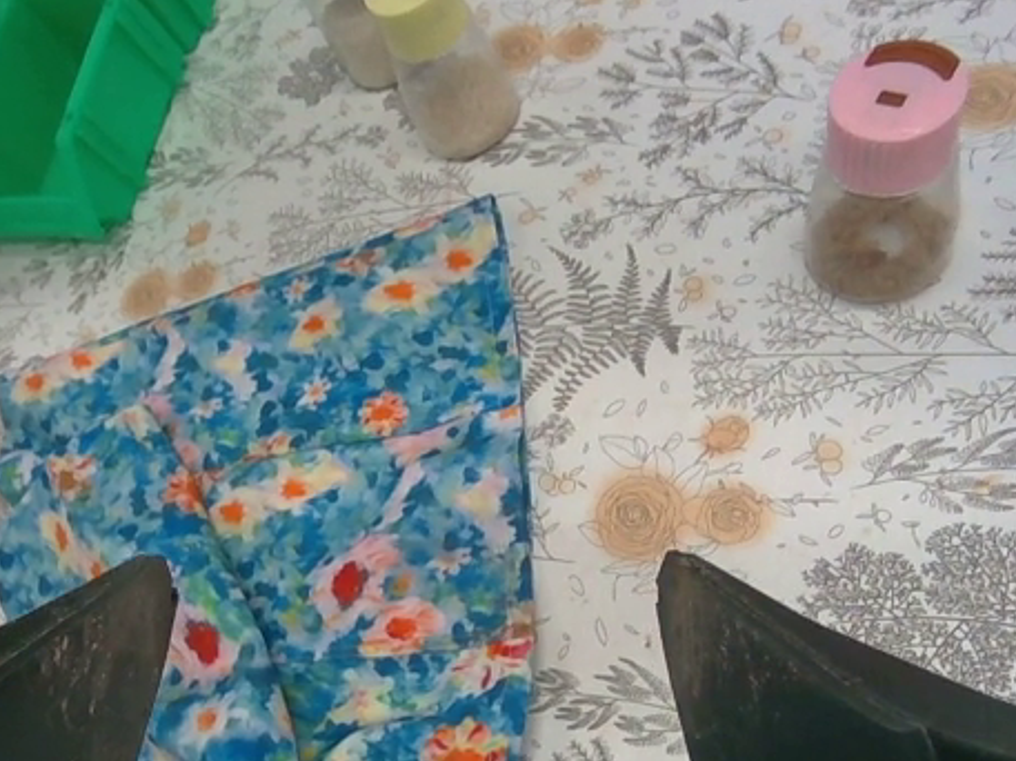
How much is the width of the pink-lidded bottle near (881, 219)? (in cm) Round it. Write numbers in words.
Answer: Five centimetres.
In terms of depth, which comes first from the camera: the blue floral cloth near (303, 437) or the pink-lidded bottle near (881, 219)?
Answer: The pink-lidded bottle.
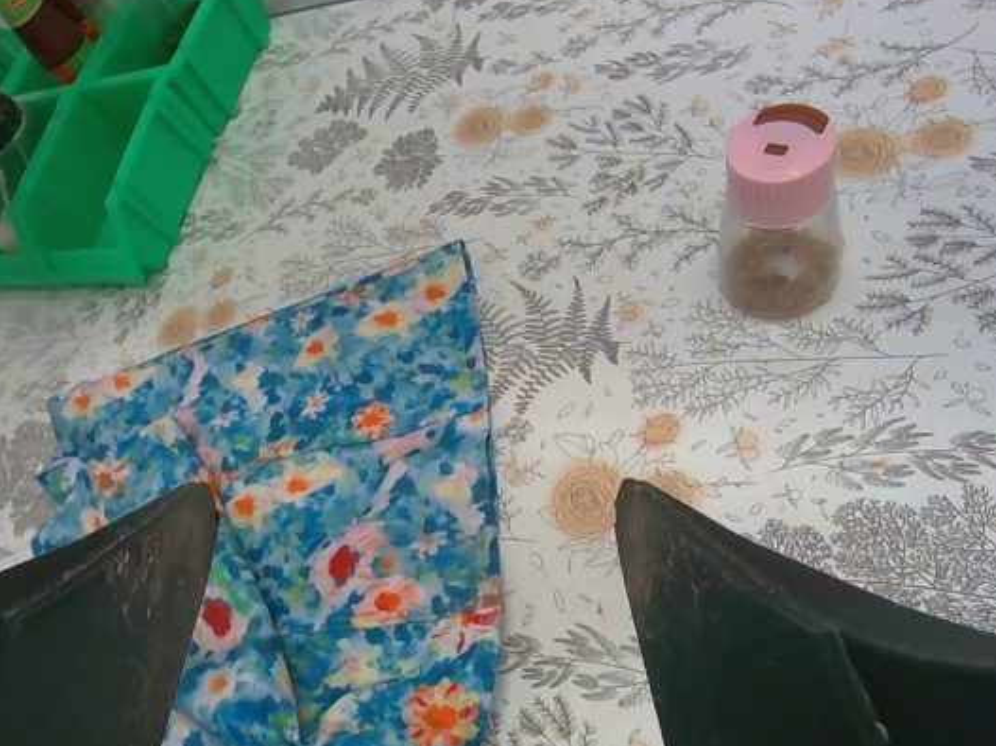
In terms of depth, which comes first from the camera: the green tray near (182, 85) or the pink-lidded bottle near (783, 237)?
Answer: The pink-lidded bottle.
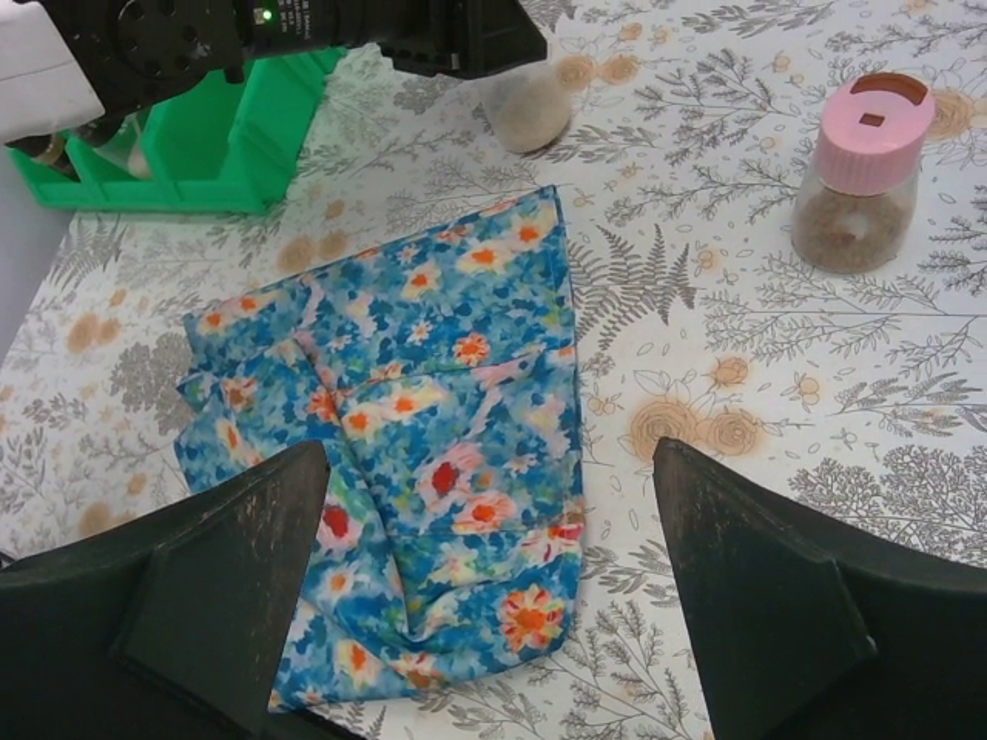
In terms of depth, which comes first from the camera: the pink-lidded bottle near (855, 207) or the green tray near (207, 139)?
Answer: The pink-lidded bottle.
